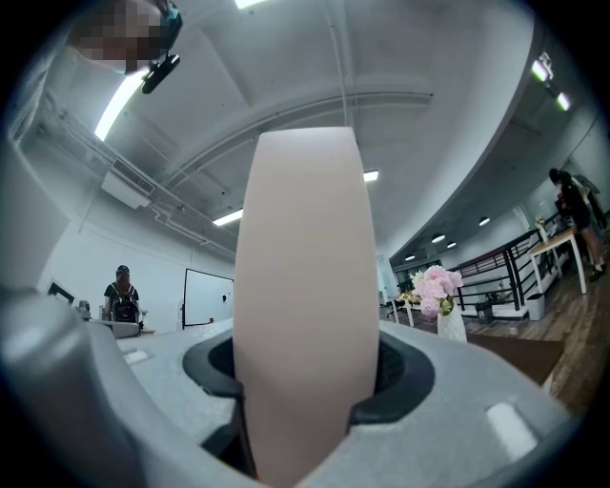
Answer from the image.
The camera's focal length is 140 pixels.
If you measured from the camera, would the point at column 426, row 189 or the point at column 396, row 181 be closer?
=> The point at column 426, row 189, by the look of it.
Tell me the distance from the viewpoint to the point at column 401, row 188. A rough figure will do.
=> Roughly 3.4 m.
Which object lies further away from the lens, the point at column 410, row 191 or the point at column 242, row 155?
=> The point at column 410, row 191 is the more distant one.
Am I right that the point at column 432, row 213 is closer to the camera than the point at column 182, row 162, or not?
=> no
What is the direct line distance between the point at column 182, row 162 and the point at column 242, row 155? A rough figure will do.
=> About 1.1 m apart.
